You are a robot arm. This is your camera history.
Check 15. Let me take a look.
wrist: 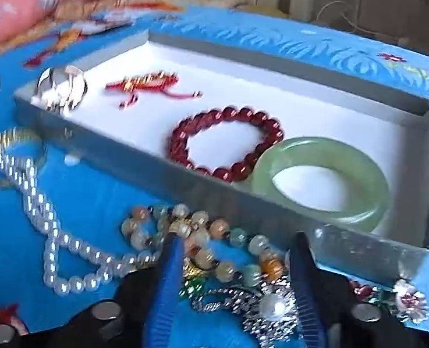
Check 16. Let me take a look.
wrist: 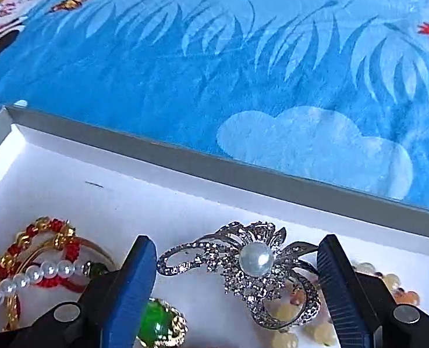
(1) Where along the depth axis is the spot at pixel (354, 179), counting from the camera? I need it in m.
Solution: 0.164 meters, roughly.
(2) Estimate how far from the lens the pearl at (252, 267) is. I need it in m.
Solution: It's about 0.117 meters away.
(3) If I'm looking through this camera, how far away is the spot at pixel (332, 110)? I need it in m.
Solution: It's roughly 0.191 meters from the lens.
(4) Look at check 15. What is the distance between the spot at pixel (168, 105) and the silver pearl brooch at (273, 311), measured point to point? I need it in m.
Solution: About 0.192 meters.
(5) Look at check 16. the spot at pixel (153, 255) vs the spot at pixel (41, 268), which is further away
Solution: It would be the spot at pixel (41, 268).
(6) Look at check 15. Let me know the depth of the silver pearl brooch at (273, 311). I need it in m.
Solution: Maybe 0.138 meters.
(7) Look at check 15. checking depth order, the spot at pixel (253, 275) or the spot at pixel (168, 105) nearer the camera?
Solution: The spot at pixel (253, 275) is closer to the camera.
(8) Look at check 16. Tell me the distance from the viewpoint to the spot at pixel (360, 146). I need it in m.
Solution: Looks like 0.176 meters.
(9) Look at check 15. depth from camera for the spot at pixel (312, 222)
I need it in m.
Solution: About 0.156 meters.
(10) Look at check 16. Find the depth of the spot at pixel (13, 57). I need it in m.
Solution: The spot at pixel (13, 57) sits about 0.259 meters away.
